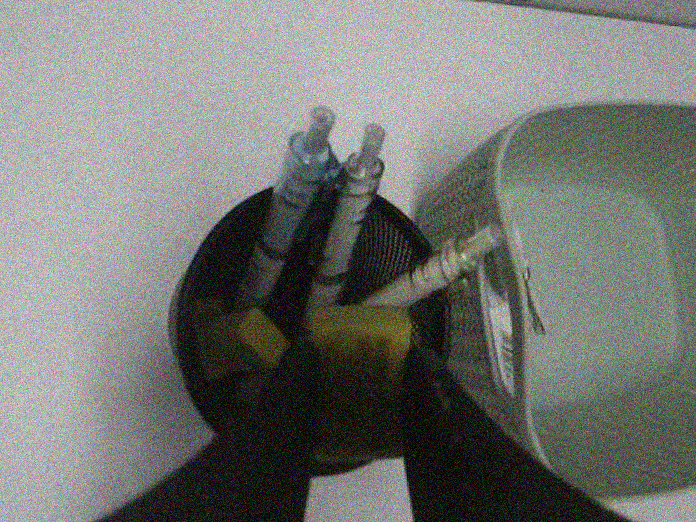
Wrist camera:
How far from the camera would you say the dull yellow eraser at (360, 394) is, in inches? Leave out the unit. 4.4
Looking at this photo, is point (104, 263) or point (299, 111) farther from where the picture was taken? point (299, 111)
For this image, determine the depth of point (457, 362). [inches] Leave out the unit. 8.9
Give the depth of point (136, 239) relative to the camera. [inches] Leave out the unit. 9.1
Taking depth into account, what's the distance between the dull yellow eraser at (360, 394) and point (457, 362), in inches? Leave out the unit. 4.9
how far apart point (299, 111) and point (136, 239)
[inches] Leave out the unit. 3.9
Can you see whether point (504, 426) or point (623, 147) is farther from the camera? point (623, 147)
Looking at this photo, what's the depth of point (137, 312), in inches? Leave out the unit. 8.9
